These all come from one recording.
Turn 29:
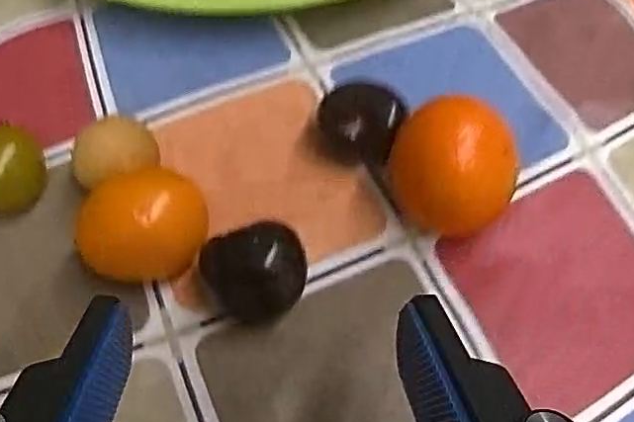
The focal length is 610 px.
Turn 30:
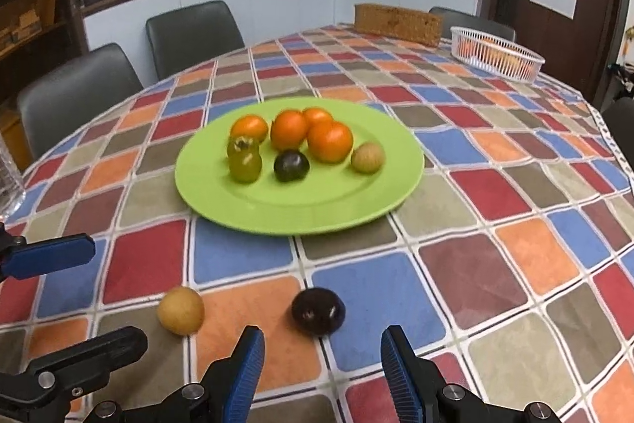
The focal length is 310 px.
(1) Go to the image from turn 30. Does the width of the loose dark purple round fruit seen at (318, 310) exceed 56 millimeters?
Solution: No.
